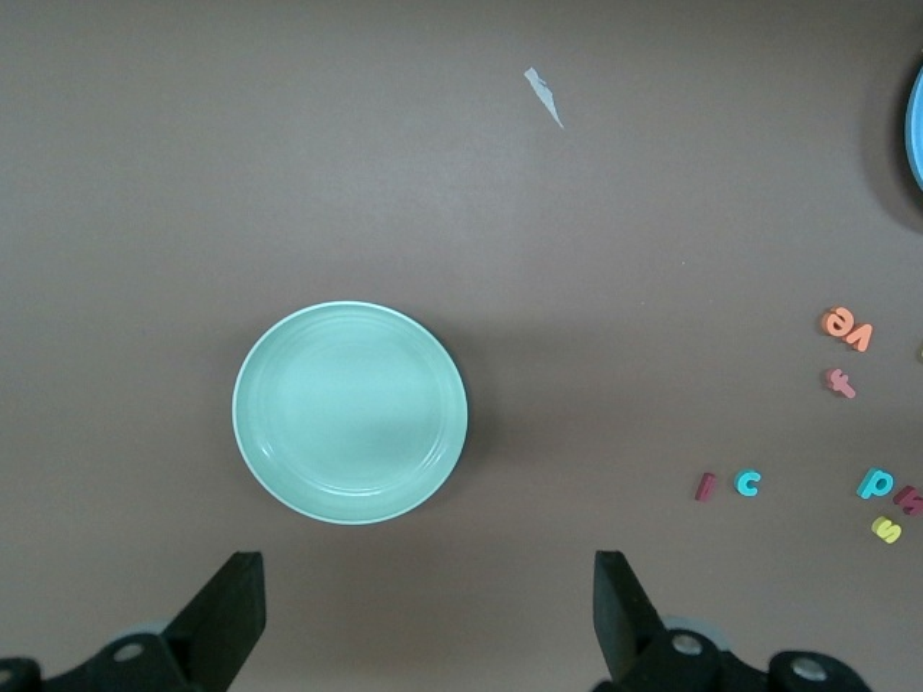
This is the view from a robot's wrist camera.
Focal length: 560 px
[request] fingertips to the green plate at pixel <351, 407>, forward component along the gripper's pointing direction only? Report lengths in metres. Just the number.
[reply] 0.329
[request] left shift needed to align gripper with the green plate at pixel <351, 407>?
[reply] yes
